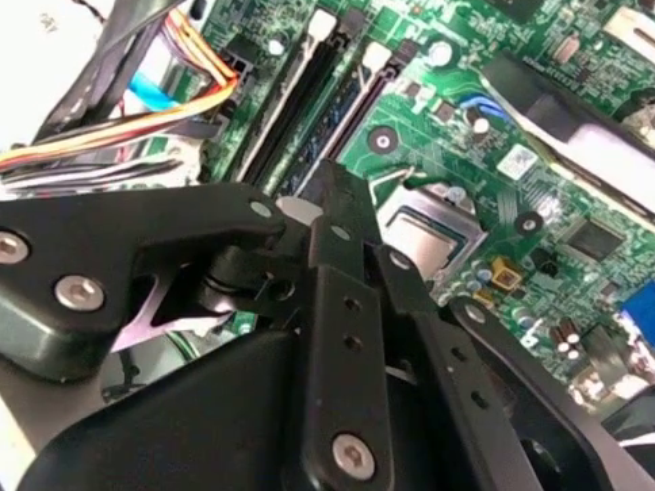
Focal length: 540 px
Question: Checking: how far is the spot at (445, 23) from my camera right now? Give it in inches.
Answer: 7.4 inches

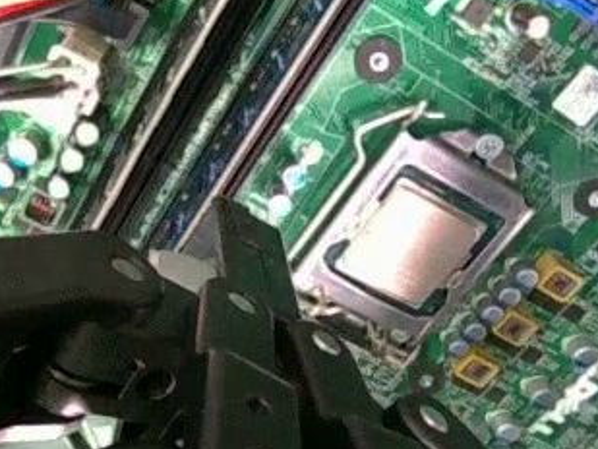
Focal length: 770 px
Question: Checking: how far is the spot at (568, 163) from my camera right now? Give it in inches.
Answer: 8.8 inches

